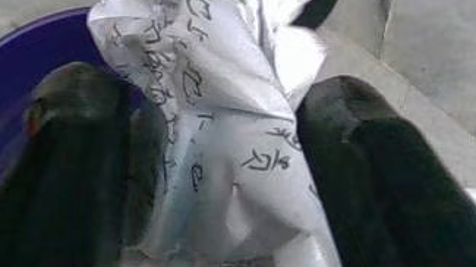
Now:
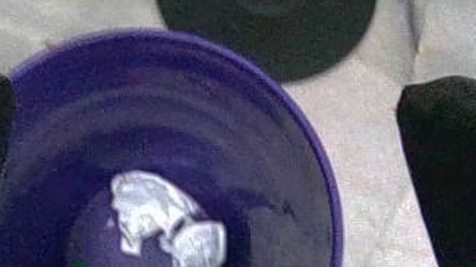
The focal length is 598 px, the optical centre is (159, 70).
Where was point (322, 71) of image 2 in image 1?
hidden
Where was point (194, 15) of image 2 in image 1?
out of view
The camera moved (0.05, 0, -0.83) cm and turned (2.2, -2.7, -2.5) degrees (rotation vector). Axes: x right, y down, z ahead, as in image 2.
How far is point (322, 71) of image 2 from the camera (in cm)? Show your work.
In image 1: hidden, so can't triangulate
Estimated depth: about 71.9 cm
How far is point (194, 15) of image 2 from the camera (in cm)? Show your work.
In image 1: out of view, so can't triangulate
Estimated depth: about 75.3 cm
